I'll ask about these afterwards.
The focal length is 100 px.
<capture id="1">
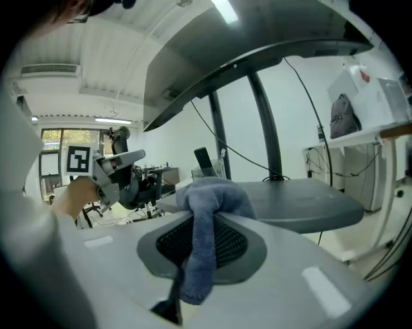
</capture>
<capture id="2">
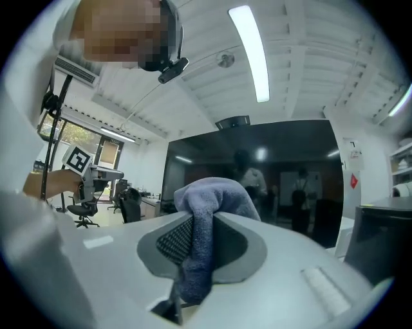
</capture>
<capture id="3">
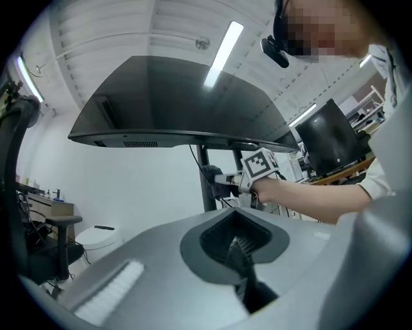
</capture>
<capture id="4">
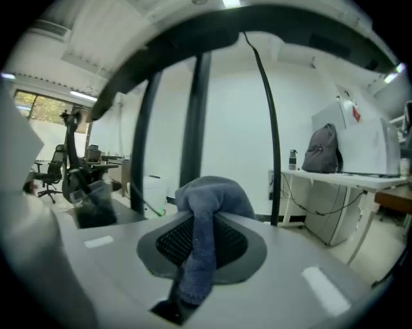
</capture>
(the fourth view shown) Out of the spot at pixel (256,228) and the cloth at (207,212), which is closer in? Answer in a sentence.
Out of the spot at pixel (256,228) and the cloth at (207,212), closest to the camera is the spot at pixel (256,228).
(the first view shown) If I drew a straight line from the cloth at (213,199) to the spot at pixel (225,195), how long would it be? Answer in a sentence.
The straight-line distance between the cloth at (213,199) and the spot at pixel (225,195) is 1.4 cm.
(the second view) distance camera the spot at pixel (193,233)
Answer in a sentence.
The z-distance from the camera to the spot at pixel (193,233) is 8.5 cm.
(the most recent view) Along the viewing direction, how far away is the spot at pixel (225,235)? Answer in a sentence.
The picture puts the spot at pixel (225,235) at a depth of 7.5 cm.
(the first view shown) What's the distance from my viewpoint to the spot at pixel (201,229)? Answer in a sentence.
The depth at the spot at pixel (201,229) is 8.5 cm.
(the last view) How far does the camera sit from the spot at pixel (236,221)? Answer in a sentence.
The camera is separated from the spot at pixel (236,221) by 7.3 cm.
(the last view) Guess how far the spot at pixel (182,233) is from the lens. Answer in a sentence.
The depth at the spot at pixel (182,233) is 7.3 cm.
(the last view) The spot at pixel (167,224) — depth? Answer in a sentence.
The range from the camera to the spot at pixel (167,224) is 6.6 cm.
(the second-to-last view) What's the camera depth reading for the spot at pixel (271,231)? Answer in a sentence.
The estimated depth of the spot at pixel (271,231) from the camera is 5.2 cm.
